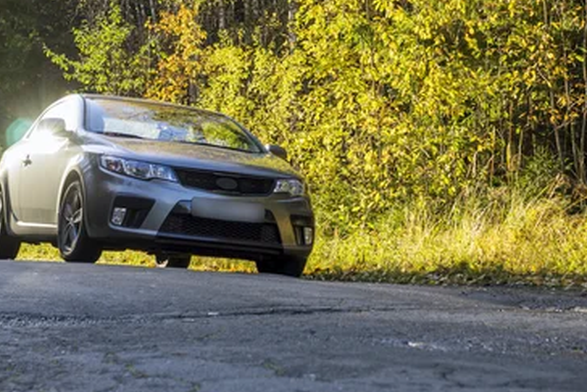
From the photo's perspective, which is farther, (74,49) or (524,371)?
(74,49)

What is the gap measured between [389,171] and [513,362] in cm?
1115

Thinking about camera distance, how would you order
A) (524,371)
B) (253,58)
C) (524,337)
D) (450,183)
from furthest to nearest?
(253,58)
(450,183)
(524,337)
(524,371)

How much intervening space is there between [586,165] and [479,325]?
1266cm

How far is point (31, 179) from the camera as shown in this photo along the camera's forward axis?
40.7 feet

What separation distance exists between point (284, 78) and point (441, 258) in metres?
6.94

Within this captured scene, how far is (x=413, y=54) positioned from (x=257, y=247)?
5.41 metres

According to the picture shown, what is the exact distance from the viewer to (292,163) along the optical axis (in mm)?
18082

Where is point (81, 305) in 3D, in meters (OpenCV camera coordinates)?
(-1.15, 0.60, 7.24)

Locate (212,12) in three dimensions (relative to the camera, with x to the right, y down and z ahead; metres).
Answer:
(-1.94, -4.38, 31.26)

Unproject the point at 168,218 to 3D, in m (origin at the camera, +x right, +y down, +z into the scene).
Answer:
(-1.02, 0.18, 10.78)

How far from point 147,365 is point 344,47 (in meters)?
12.2

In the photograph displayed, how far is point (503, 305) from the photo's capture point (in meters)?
8.08

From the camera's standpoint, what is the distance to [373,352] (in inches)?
205

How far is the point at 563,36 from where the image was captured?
16064mm

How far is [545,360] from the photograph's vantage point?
502 cm

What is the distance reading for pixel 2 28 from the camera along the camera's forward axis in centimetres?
4174

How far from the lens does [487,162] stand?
16080 mm

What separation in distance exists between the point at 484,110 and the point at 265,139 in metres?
3.99

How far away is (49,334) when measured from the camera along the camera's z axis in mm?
5968

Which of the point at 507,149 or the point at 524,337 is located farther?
the point at 507,149

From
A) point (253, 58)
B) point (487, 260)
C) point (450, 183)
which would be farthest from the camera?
point (253, 58)
